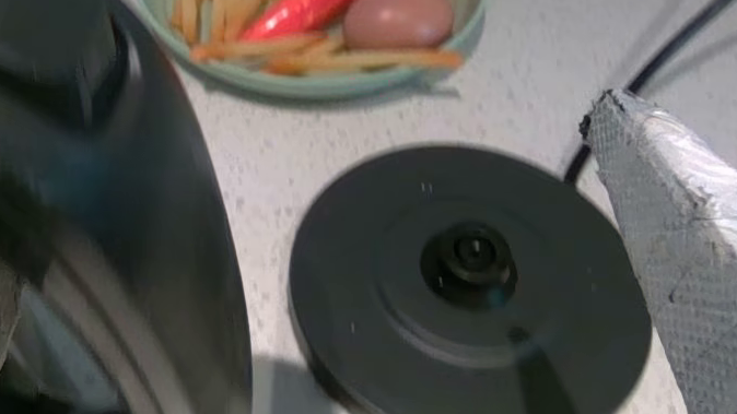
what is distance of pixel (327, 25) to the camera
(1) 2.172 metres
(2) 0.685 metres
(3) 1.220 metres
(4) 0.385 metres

(4) 0.385 metres

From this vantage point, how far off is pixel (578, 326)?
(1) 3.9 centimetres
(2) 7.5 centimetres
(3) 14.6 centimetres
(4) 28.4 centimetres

(4) 28.4 centimetres

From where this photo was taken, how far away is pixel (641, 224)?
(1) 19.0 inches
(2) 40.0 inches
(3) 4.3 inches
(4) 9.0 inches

(3) 4.3 inches

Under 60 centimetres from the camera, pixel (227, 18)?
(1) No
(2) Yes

(2) Yes

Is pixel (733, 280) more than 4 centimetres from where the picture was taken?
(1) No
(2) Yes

(2) Yes

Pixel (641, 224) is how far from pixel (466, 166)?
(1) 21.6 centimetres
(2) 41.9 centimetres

(1) 21.6 centimetres

